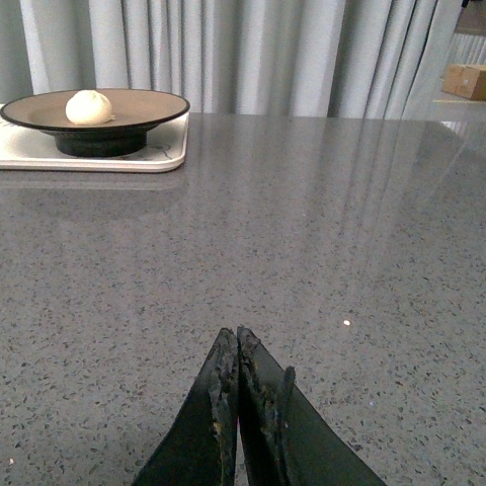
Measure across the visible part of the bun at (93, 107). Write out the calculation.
Physical size: about 5.4 cm
Edge pixels: (66, 107), (111, 107)
Size in the image = 111 - 66 = 45 px
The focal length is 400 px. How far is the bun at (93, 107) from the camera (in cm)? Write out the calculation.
Distance = focal length * physical size / size in the image = 400 * 5.4 / 45 = 48.0 cm
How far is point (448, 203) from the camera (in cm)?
38.6
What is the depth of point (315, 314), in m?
0.240
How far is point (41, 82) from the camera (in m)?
0.685
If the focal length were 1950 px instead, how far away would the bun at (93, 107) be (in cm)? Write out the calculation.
Distance = focal length * physical size / size in the image = 1950 * 5.4 / 45 = 234.0 cm
